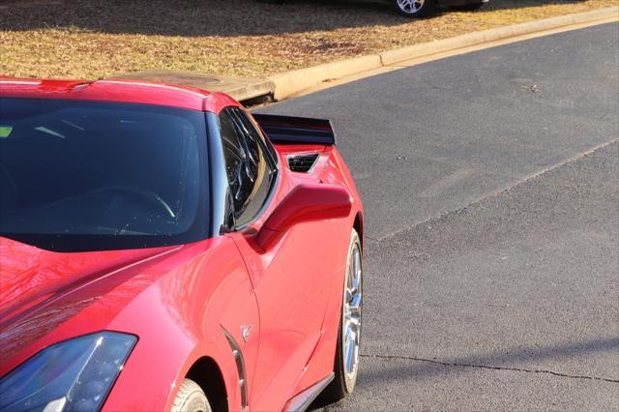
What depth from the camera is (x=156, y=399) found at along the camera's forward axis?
516 centimetres

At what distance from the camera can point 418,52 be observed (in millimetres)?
28833

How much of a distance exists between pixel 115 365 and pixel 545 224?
10.7m

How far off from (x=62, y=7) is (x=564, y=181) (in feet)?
51.1

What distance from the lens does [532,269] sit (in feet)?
44.7

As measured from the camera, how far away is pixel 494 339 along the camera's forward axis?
11.3 meters

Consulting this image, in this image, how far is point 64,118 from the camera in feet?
25.8

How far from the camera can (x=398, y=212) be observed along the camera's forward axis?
15868 millimetres

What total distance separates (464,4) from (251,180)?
26.6 metres

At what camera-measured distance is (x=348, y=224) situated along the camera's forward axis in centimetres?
961

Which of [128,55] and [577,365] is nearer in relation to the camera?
[577,365]

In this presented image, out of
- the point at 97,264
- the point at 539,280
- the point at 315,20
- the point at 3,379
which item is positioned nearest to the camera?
the point at 3,379

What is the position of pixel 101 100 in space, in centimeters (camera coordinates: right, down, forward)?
(-84, -43, 801)

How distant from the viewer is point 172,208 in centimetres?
714

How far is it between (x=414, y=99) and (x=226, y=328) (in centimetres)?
1721

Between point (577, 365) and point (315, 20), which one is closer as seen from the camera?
point (577, 365)

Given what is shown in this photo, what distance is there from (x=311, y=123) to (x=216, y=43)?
17.9m

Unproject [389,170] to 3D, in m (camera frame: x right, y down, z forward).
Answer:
(0.73, -0.32, 17.97)

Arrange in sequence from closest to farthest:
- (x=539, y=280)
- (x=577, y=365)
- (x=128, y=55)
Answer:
(x=577, y=365), (x=539, y=280), (x=128, y=55)

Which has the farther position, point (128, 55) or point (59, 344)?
point (128, 55)

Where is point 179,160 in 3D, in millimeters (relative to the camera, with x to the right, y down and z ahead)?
(-495, -175, 7521)

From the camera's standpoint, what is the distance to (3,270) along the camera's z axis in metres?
6.24

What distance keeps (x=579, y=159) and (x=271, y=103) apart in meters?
4.79
